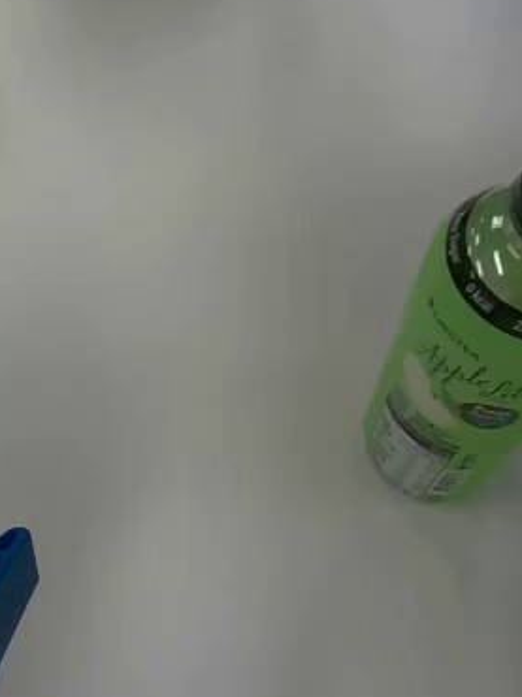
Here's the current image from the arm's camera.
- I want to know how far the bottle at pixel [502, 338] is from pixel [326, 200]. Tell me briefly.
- Roughly 237 millimetres.
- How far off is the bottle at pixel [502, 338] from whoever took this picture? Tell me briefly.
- Roughly 201 millimetres.
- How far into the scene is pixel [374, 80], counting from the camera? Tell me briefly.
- About 466 millimetres.
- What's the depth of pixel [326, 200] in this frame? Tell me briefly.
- Pixel [326, 200] sits about 422 millimetres away.
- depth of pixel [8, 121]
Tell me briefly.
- 444 millimetres from the camera.
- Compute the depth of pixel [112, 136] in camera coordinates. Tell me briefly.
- Somewhere near 440 millimetres.
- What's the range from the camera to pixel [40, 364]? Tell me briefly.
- 373 millimetres.
